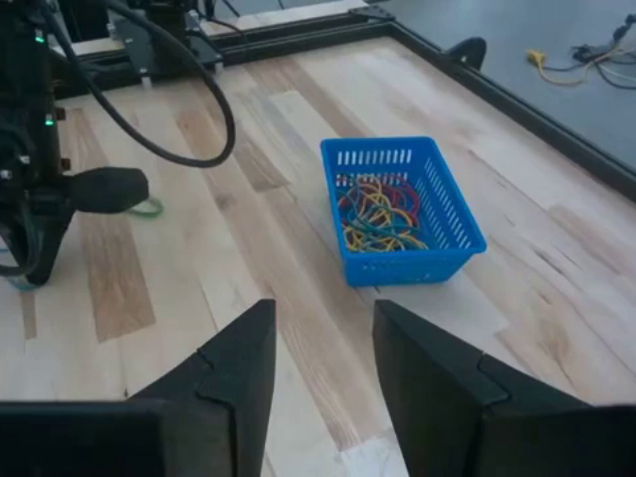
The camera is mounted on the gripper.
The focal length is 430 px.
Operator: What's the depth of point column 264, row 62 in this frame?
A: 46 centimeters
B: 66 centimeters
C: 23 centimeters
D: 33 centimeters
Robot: B
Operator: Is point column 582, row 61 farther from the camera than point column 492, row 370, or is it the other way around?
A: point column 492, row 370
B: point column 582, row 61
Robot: B
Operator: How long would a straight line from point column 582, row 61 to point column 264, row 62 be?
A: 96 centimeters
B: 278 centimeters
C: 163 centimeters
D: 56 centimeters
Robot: B
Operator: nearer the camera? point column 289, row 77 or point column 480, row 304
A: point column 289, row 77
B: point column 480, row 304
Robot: B
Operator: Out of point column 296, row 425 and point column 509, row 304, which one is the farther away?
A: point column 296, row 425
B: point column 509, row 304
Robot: B
